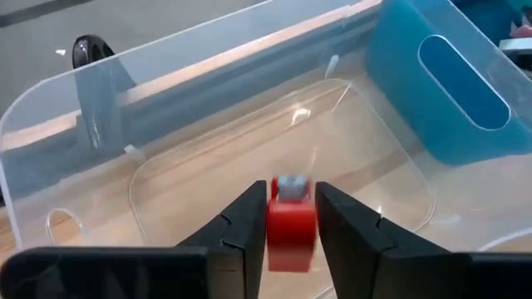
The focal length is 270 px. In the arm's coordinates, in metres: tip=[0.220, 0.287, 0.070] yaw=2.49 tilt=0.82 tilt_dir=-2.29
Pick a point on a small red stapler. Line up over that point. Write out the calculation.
Small red stapler: pixel (290, 226)
Where the gripper would land: (292, 199)
Error right in the image ≈ -0.004 m
Error up in the image ≈ -0.014 m
Image right, in the arm's axes = (cos(yaw), sin(yaw)) = (cos(2.49), sin(2.49)) = (-0.795, 0.606)
Image up, in the arm's axes = (-sin(yaw), cos(yaw)) = (-0.606, -0.795)
Move = error right × image right + error up × image up = -0.004 × (-0.795, 0.606) + (-0.014) × (-0.606, -0.795) = (0.012, 0.009) m
New position = tip + move = (0.220, 0.287) + (0.012, 0.009) = (0.232, 0.296) m
Distance to move = √(0.012² + 0.009²) = 0.015 m
Lined up already (within 0.02 m)? 0.015 < 0.02, so yes
